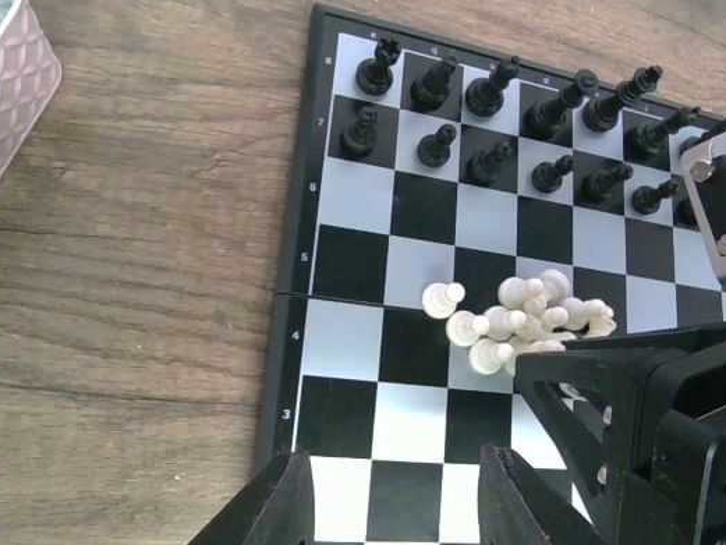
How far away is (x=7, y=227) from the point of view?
0.23m

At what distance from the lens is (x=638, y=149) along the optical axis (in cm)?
28.9

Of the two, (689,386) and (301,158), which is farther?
(301,158)

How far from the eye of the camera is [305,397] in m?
0.22

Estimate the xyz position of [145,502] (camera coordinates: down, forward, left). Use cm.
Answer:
(9.0, 21.5, 8.5)

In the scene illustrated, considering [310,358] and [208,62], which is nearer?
[310,358]

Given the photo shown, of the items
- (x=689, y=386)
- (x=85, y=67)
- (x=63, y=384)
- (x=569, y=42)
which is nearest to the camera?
(x=689, y=386)

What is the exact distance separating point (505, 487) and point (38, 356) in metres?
0.20

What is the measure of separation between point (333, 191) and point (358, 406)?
94mm

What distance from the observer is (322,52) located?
258mm

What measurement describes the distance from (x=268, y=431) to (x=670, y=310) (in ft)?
0.69

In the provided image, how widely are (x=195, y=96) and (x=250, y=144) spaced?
3.2cm

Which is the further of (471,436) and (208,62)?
(208,62)

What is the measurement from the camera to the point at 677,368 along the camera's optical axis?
0.14m

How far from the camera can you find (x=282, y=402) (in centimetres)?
22.0

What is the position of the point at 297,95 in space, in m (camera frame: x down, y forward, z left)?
(-0.085, 0.268, 0.031)

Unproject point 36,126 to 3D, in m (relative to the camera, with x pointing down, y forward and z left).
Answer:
(-0.061, 0.236, 0.137)

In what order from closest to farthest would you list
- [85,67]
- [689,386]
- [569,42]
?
[689,386], [85,67], [569,42]

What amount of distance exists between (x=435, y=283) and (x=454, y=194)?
1.84 inches

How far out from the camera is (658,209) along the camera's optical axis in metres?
0.28

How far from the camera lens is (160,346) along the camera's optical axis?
22.9 cm

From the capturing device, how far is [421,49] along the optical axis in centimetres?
27.3
